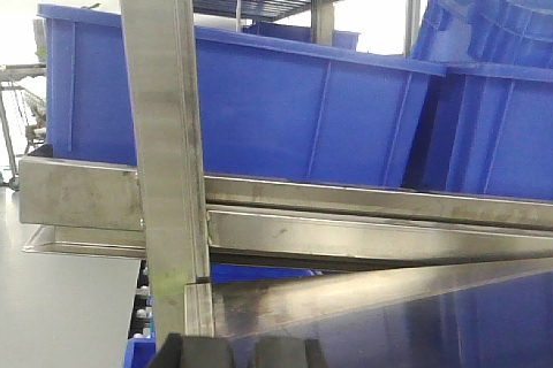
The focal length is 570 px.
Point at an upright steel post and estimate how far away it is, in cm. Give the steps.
Position in the image: (165, 139)
Edge pixels: (138, 174), (201, 168)
Size in the image = sqrt((201 - 138)^2 + (174 - 168)^2) = 63 px
Actual size: about 5.8 cm
Depth = focal length * actual size / size in the image = 570 * 5.8 / 63 = 52.5 cm
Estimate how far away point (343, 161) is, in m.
0.691
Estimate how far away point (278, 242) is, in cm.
57.2
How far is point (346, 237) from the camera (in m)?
0.581
